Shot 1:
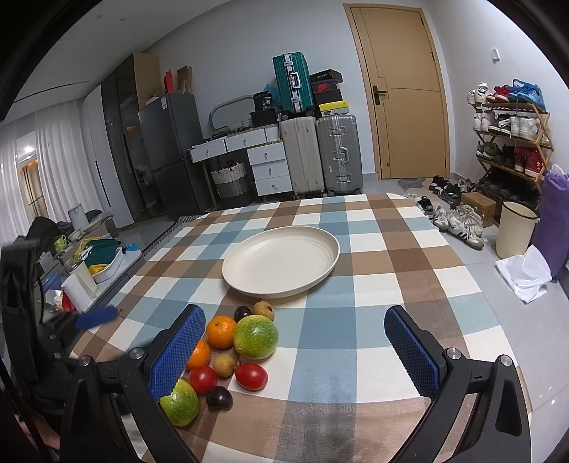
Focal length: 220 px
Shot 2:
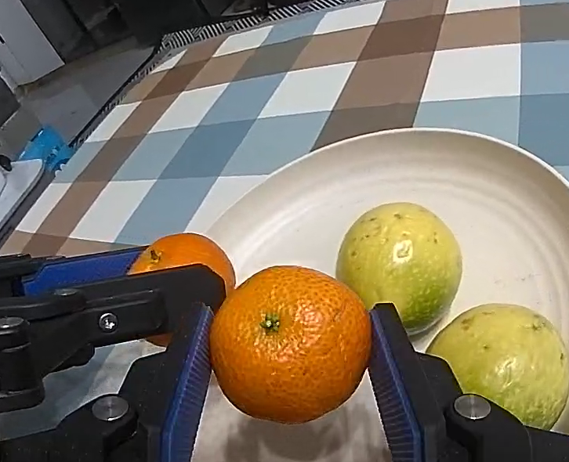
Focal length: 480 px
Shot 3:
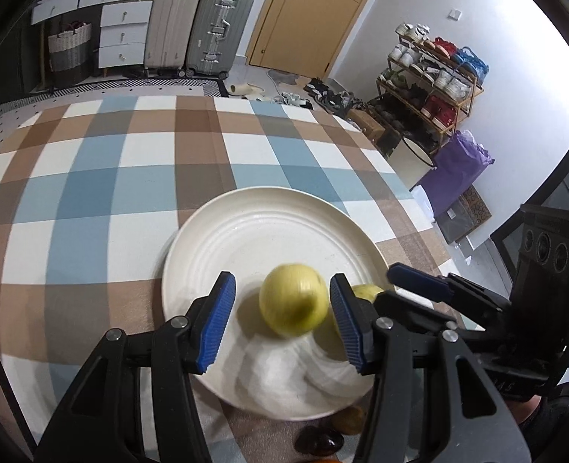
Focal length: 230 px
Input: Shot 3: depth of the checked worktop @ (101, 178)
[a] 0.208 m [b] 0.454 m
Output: [a]
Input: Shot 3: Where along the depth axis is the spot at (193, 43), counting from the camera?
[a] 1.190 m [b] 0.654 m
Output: [a]
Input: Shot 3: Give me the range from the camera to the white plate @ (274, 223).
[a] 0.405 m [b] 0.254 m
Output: [b]
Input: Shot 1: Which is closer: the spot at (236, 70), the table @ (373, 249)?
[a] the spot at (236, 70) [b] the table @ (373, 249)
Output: [b]
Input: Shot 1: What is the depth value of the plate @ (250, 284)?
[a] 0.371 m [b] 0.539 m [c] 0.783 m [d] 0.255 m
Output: [a]
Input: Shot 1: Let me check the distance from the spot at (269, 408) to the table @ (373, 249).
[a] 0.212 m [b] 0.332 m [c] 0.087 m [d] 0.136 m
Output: [b]
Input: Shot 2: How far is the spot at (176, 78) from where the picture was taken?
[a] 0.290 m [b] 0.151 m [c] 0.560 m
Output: [c]
